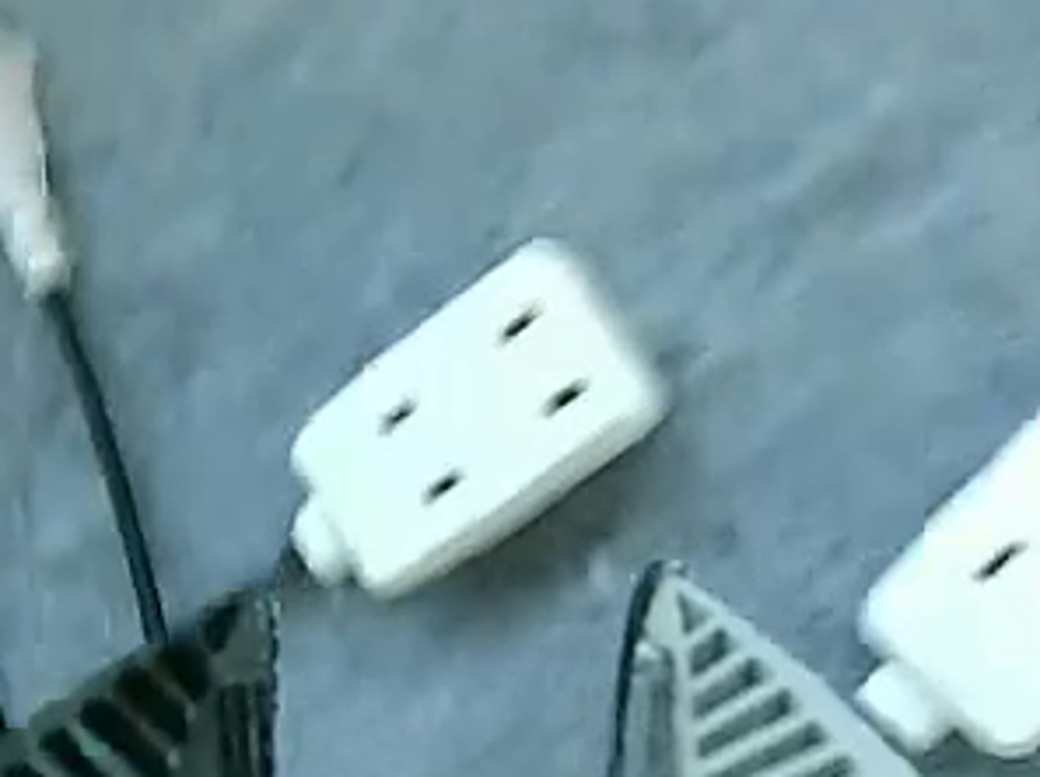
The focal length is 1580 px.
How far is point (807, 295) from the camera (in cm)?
22.9
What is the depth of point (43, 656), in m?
0.268
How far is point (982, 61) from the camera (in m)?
0.222
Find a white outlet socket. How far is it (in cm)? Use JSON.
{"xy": [477, 414], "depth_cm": 22.4}
